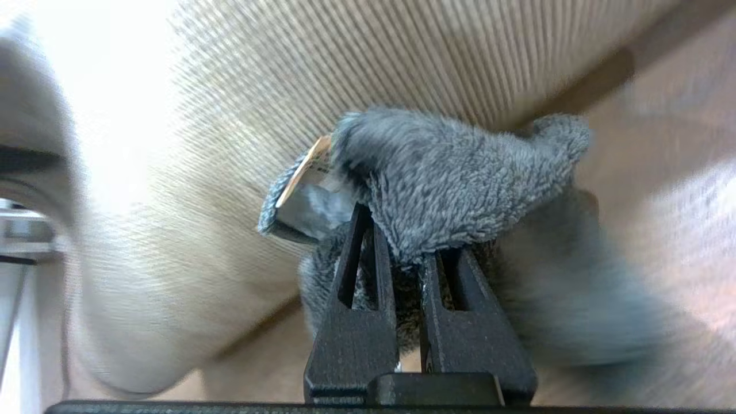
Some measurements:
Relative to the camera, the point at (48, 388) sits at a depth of 0.930 metres.
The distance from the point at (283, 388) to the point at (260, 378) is 0.038 metres.
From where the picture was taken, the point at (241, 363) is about 0.403 metres away.
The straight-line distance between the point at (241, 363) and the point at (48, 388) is 0.903 metres.
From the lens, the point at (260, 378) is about 0.379 metres away.
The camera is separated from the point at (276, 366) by 0.370 metres.
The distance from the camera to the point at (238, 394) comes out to 0.397 metres.
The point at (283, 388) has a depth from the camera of 0.355 metres.
